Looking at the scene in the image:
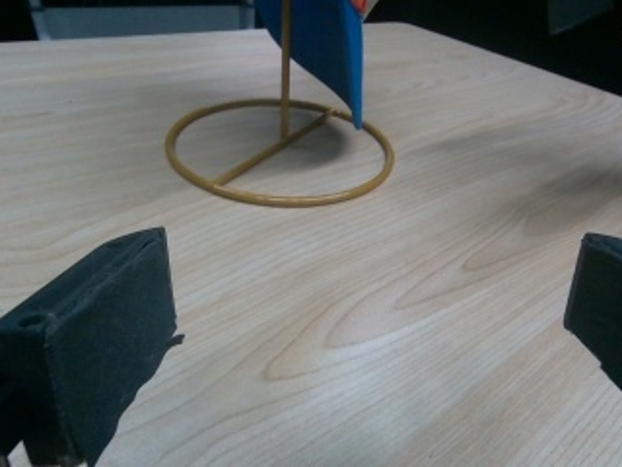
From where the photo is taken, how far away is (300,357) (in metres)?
0.164

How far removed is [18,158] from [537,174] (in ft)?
1.151

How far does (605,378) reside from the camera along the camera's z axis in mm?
164

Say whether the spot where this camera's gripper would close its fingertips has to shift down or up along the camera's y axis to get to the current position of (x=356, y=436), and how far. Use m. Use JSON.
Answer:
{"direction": "down", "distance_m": 0.060}

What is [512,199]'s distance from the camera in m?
0.273

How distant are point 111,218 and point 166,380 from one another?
108 millimetres

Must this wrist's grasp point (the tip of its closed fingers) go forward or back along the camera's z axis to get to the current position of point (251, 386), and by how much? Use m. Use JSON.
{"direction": "forward", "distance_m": 0.040}

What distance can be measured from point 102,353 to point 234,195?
0.182 meters

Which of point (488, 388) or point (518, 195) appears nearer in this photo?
point (488, 388)

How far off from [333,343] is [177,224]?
108 mm

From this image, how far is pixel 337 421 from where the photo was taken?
0.473 ft

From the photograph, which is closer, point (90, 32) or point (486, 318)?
point (486, 318)

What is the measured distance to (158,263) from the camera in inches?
3.29

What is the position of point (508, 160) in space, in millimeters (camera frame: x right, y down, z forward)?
(154, -57, 320)

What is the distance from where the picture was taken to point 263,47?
514 millimetres

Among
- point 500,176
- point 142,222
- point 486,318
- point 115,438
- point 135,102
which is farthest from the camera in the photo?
point 135,102

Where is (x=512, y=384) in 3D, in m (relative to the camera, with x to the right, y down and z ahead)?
(0.078, 0.059, 0.160)

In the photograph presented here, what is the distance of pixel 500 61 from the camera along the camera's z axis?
57.1 cm

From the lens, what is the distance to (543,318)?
0.189m

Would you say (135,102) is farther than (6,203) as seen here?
Yes

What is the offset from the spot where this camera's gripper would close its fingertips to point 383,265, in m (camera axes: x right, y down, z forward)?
(0.022, 0.008, 0.098)

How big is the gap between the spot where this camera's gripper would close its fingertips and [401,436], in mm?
69

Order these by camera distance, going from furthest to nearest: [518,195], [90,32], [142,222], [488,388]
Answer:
1. [90,32]
2. [518,195]
3. [142,222]
4. [488,388]

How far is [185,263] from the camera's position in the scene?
0.661 feet

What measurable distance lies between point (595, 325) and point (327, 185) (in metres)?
0.201

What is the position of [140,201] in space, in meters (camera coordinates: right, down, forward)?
(-0.095, -0.018, 0.240)
